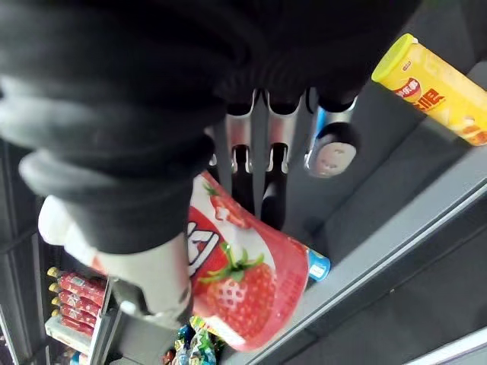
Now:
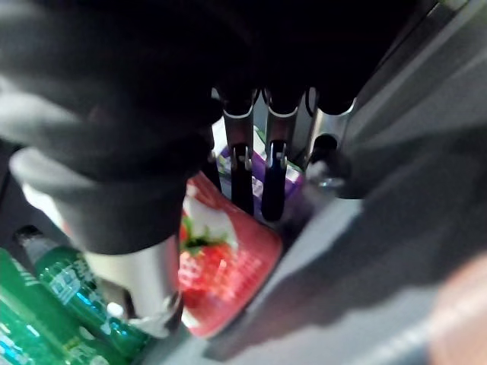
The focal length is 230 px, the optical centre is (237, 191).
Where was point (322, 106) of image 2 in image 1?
on the gripper
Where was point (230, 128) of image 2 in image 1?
on the gripper
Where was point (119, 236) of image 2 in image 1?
on the gripper
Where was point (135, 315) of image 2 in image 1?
on the gripper
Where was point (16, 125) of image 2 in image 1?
on the gripper
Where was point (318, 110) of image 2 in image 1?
on the gripper
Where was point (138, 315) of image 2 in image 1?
on the gripper
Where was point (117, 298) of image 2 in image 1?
on the gripper
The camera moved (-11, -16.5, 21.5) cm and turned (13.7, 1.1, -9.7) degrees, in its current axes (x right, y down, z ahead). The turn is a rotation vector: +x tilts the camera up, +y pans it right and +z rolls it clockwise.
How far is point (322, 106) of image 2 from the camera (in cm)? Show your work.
Match in image 1: it moves with the camera, so can't triangulate
Estimated depth ≈ 9.7 cm
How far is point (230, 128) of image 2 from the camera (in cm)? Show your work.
Match in image 1: it moves with the camera, so can't triangulate
Estimated depth ≈ 12.5 cm
